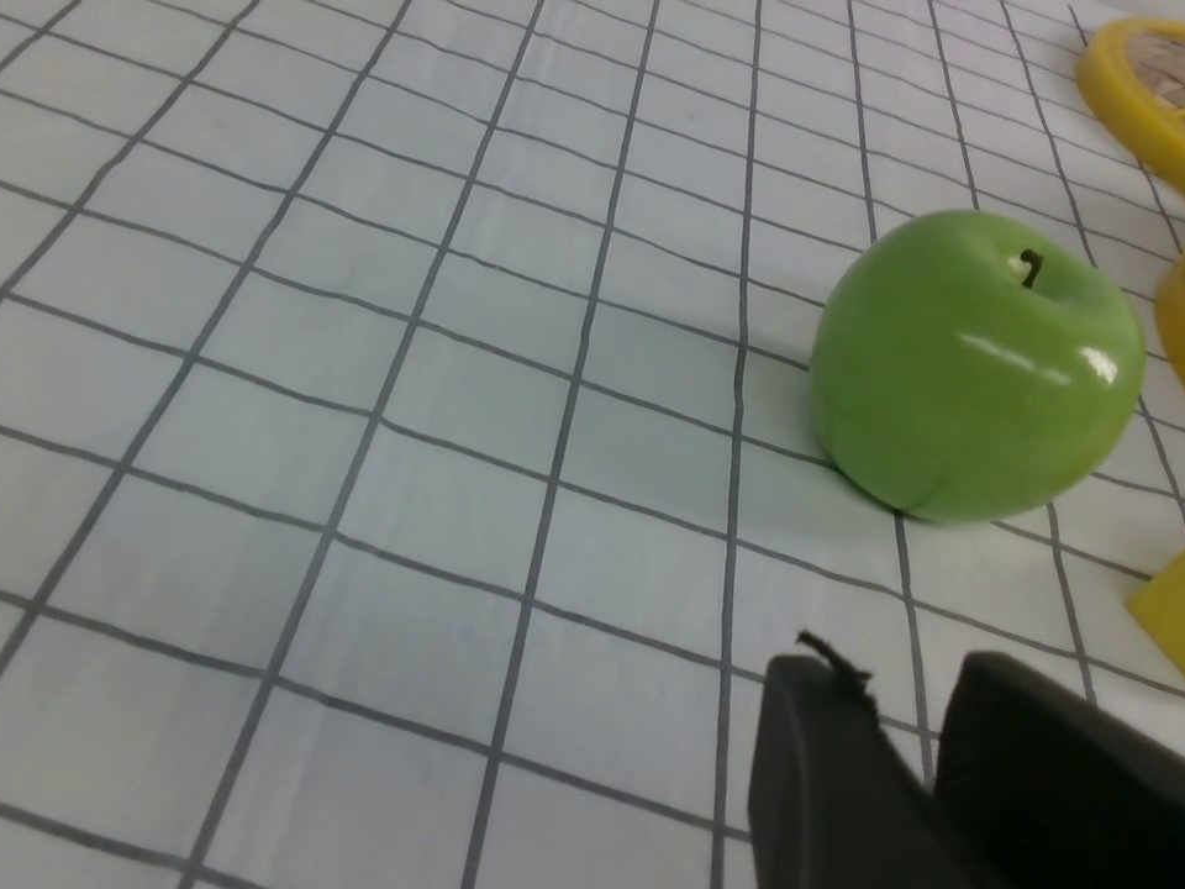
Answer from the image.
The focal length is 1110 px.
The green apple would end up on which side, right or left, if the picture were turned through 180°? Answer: Left.
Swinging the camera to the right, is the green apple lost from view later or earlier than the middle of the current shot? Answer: Later.
